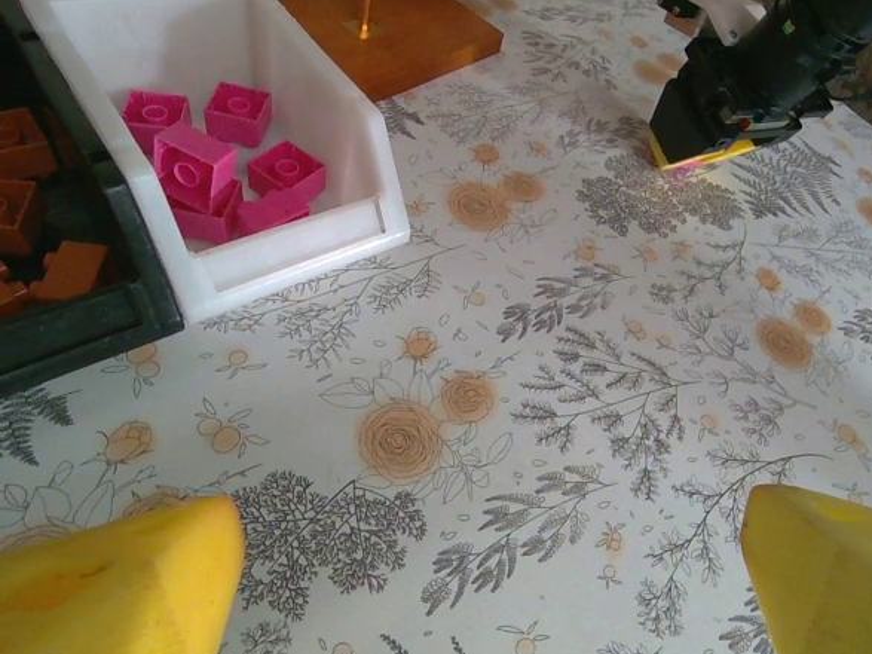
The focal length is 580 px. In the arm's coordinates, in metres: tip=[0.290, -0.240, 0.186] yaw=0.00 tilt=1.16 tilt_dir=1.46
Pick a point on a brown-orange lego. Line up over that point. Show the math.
Brown-orange lego: at (27, 158)
Spot straight below the gripper: below the picture
Error right in the picture ≈ -0.208 m
Error up in the picture ≈ 0.215 m
Picture right, in the arm's axes = (cos(yaw), sin(yaw)) = (cos(0.00), sin(0.00)) = (1.000, 0.000)
Picture up, in the arm's axes = (-sin(yaw), cos(yaw)) = (0.000, 1.000)
Move = error right · picture right + error up · picture up = -0.208 · (1.000, 0.000) + 0.215 · (0.000, 1.000) = (-0.208, 0.215) m
Goal = tip + move = (0.290, -0.240) + (-0.208, 0.215) = (0.082, -0.025) m
Length of the move = √((-0.208)² + 0.215²) = 0.299 m
Already lined up (within 0.02 m)? 0.299 ≥ 0.02, so no
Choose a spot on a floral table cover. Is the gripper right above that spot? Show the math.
Floral table cover: at (490, 442)
Spot straight below the gripper: below the picture
Error right in the picture ≈ 0.042 m
Error up in the picture ≈ 0.099 m
Picture right, in the arm's axes = (cos(yaw), sin(yaw)) = (cos(0.00), sin(0.00)) = (1.000, 0.000)
Picture up, in the arm's axes = (-sin(yaw), cos(yaw)) = (0.000, 1.000)
Move = error right · picture right + error up · picture up = 0.042 · (1.000, 0.000) + 0.099 · (0.000, 1.000) = (0.042, 0.099) m
Goal = tip + move = (0.290, -0.240) + (0.042, 0.099) = (0.332, -0.141) m
Length of the move = √(0.042² + 0.099²) = 0.108 m
Lined up (within 0.02 m)? 0.108 ≥ 0.02, so no
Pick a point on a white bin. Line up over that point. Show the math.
White bin: at (180, 39)
Spot straight below the gripper: below the picture
Error right in the picture ≈ -0.153 m
Error up in the picture ≈ 0.295 m
Picture right, in the arm's axes = (cos(yaw), sin(yaw)) = (cos(0.00), sin(0.00)) = (1.000, 0.000)
Picture up, in the arm's axes = (-sin(yaw), cos(yaw)) = (0.000, 1.000)
Move = error right · picture right + error up · picture up = -0.153 · (1.000, 0.000) + 0.295 · (0.000, 1.000) = (-0.153, 0.295) m
Goal = tip + move = (0.290, -0.240) + (-0.153, 0.295) = (0.137, 0.055) m
Length of the move = √((-0.153)² + 0.295²) = 0.332 m
Already lined up (within 0.02 m)? 0.332 ≥ 0.02, so no
